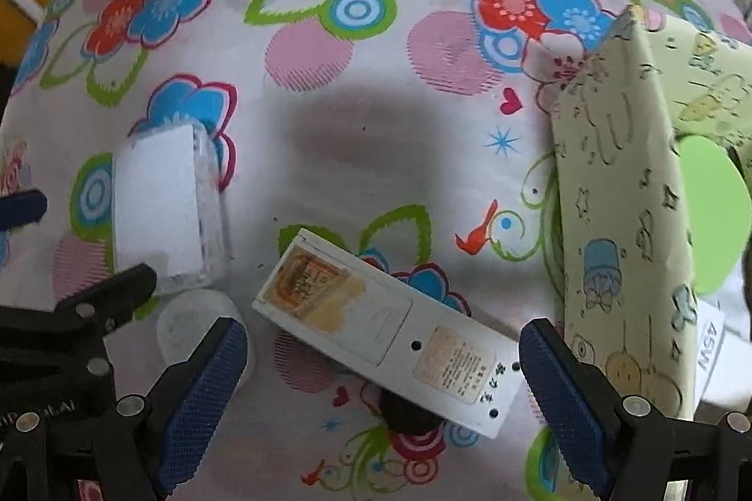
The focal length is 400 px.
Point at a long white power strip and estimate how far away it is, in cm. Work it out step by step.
Pixel: (385, 325)
Edges: (369, 380), (417, 289)
Apparent size = sqrt((417 - 369)^2 + (380 - 289)^2) = 103 px
True size: about 4.4 cm
Distance from the camera = focal length * true size / apparent size = 400 * 4.4 / 103 = 17.1 cm
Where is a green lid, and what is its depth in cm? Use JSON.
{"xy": [716, 189], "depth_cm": 16.5}
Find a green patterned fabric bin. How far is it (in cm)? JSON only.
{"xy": [709, 227], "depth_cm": 15.9}
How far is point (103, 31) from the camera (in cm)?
24.0
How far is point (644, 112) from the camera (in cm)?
10.8
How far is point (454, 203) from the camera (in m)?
0.198
